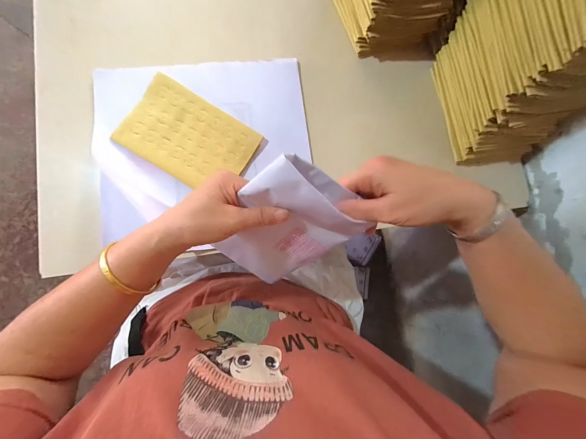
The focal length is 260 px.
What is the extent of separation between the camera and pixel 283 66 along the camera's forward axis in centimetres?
44.0

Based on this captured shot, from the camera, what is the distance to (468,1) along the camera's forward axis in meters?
0.387

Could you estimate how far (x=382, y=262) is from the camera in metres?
1.086

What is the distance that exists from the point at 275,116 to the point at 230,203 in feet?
0.853

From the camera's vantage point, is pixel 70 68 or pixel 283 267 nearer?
pixel 283 267

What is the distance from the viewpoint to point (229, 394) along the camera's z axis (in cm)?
21.3

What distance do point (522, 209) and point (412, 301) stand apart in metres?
0.548

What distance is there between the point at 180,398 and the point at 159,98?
0.401 meters

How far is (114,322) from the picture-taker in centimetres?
29.2

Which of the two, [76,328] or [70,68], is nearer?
[76,328]

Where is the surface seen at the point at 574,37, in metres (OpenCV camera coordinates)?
(0.300, -0.194, 0.272)

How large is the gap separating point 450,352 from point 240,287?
711 mm

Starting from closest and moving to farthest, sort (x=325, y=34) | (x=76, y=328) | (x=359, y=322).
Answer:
(x=76, y=328) → (x=325, y=34) → (x=359, y=322)

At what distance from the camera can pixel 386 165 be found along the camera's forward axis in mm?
231

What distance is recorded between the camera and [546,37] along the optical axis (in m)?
0.296

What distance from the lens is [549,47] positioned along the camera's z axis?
29.3 cm

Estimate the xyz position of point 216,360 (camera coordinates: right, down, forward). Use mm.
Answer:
(-72, 134, 241)

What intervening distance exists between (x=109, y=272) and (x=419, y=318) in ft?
3.120

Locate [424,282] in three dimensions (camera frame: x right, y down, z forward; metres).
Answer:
(0.429, 0.207, 0.836)

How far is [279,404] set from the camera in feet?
0.677

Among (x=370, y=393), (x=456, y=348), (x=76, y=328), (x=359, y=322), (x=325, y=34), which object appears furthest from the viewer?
(x=456, y=348)

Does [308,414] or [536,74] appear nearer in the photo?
[308,414]

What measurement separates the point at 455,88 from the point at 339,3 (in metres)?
0.255
